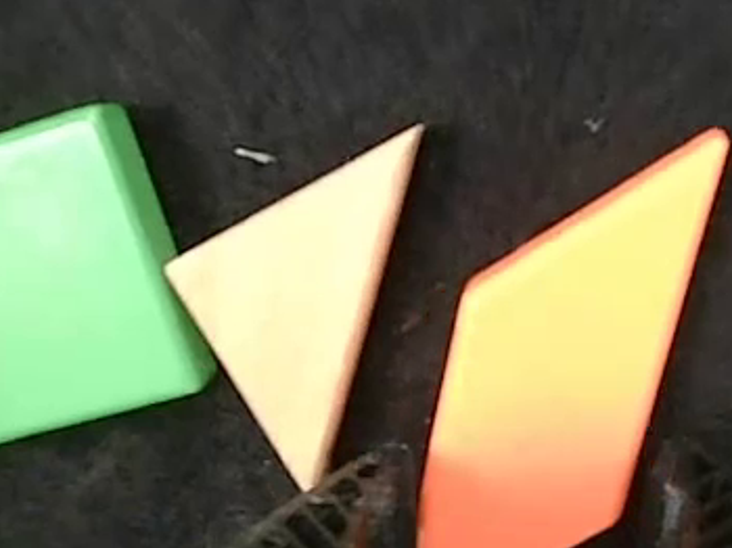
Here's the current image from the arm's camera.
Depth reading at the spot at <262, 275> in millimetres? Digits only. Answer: 117
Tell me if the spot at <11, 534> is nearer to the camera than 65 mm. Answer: Nope
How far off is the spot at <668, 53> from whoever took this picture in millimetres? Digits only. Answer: 111
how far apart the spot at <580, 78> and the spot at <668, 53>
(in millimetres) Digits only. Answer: 11
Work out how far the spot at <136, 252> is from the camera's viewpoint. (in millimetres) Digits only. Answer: 116
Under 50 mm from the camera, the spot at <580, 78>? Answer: Nope
